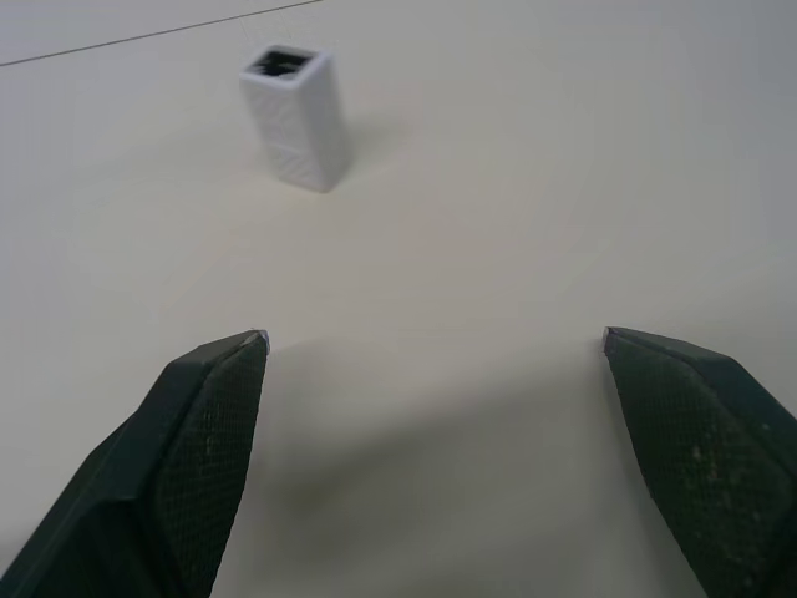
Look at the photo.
Is the breadth of the tiny white plastic coupler located at (297, 115) smaller than 4 centimeters? True or false?

true

Could you tell me how long the tiny white plastic coupler located at (297, 115) is in the real world in cm? Leave out the unit.

3.5

